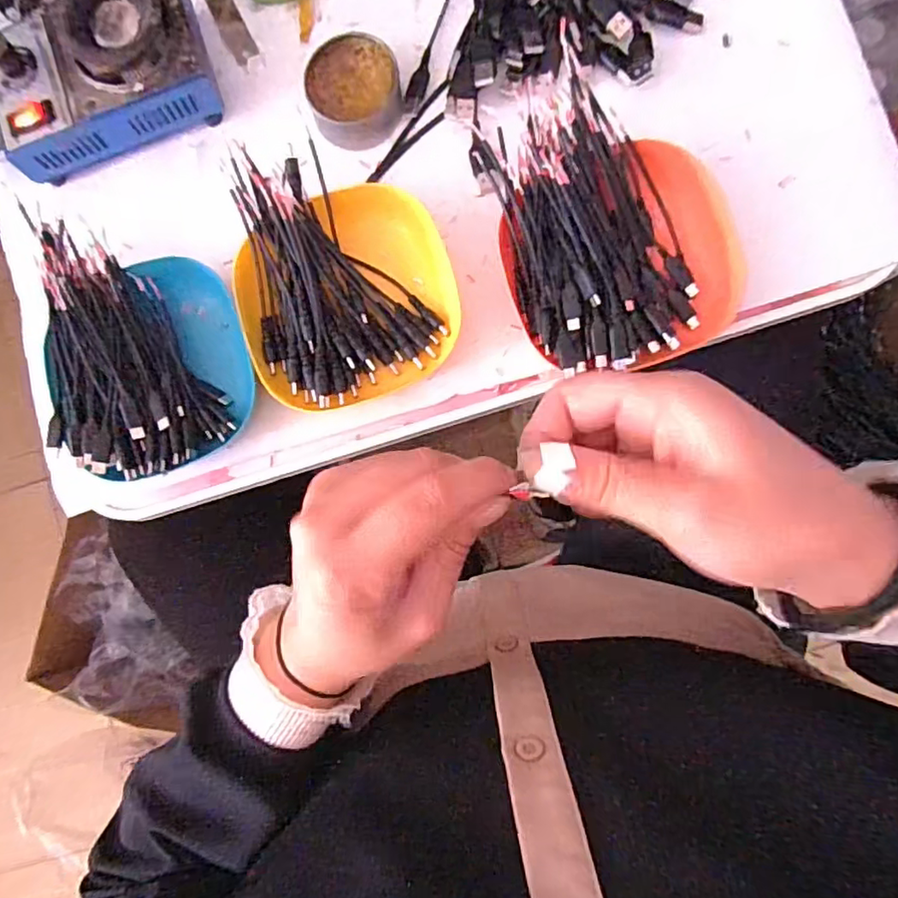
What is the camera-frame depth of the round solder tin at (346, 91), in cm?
41.2
